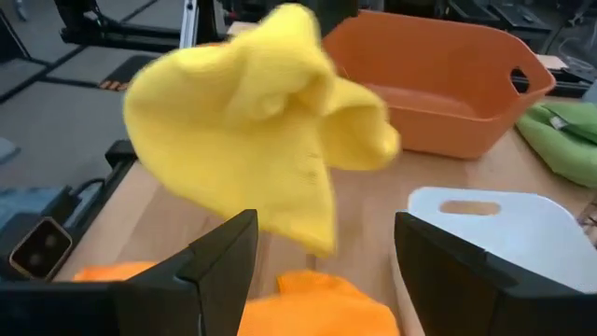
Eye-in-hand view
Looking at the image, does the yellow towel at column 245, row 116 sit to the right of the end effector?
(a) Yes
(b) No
b
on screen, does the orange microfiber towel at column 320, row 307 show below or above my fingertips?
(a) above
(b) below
b
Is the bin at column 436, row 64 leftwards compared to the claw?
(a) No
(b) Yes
a
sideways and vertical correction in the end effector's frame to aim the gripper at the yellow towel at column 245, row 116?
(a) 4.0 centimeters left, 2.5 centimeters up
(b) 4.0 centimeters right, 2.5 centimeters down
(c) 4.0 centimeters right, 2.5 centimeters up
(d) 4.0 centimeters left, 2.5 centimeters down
a
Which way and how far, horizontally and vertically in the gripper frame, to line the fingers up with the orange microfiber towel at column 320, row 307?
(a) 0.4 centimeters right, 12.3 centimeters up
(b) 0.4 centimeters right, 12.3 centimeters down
b
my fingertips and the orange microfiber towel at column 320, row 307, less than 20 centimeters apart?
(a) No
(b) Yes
b
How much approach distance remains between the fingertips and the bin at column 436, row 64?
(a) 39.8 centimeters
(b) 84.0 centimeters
a
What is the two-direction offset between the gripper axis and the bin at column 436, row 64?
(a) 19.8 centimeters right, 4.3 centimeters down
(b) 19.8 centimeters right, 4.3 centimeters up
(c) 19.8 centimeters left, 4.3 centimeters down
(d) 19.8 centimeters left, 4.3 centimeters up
b
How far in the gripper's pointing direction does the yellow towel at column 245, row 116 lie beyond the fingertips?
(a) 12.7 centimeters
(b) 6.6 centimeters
b
